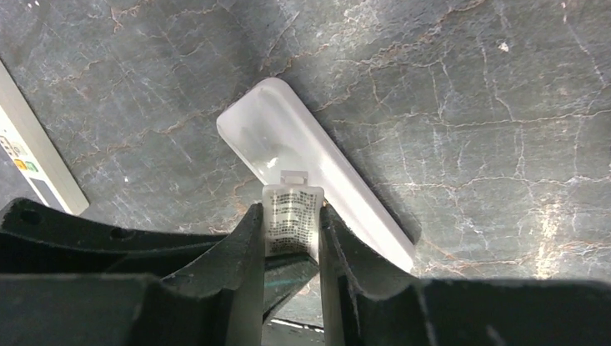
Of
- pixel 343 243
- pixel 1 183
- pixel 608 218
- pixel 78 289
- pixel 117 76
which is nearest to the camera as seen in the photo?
pixel 78 289

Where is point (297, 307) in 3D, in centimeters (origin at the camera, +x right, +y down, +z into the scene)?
(-0.7, 11.4, 30.6)

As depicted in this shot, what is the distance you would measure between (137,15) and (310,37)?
96 mm

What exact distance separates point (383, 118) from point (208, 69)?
0.309 ft

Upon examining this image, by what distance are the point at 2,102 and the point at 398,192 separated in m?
0.281

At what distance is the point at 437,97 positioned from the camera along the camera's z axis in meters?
0.154

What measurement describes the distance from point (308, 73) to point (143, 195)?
189 mm

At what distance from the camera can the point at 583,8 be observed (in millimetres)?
119

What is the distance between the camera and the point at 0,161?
0.349m

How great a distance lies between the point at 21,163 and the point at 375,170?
0.952 feet

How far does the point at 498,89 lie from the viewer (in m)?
0.143

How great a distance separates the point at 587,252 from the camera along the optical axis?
0.173 metres

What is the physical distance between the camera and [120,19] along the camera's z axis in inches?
7.44

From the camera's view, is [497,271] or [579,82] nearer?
[579,82]

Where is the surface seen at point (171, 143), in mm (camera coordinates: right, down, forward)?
(-89, -19, 236)

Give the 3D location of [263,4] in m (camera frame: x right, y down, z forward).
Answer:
(-0.018, -0.074, 0.156)

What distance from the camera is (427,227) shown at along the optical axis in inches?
7.87

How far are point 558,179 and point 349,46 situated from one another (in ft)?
0.351

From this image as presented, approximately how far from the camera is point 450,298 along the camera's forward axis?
0.111 feet

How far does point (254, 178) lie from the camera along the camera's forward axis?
0.744 ft

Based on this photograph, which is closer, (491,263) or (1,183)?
(491,263)

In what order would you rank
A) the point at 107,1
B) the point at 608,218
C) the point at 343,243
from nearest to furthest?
the point at 343,243 → the point at 608,218 → the point at 107,1

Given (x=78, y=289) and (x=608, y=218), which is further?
(x=608, y=218)
